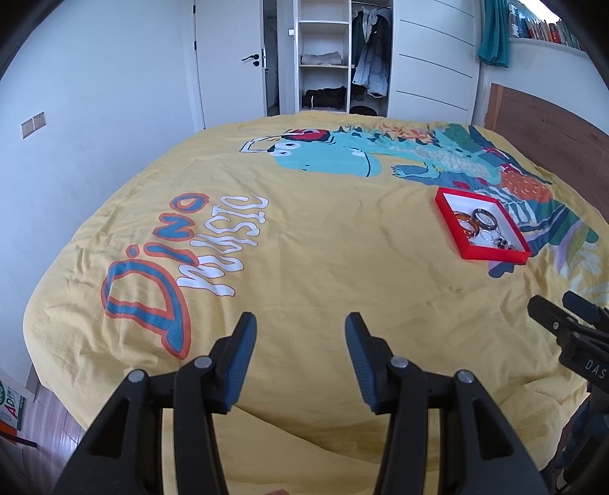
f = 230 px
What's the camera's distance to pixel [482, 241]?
0.402 m

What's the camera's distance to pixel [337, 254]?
0.380 m

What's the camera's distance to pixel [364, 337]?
0.092 m

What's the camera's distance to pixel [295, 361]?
0.246 m

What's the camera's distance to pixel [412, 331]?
0.272 m

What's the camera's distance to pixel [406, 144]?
0.805 m

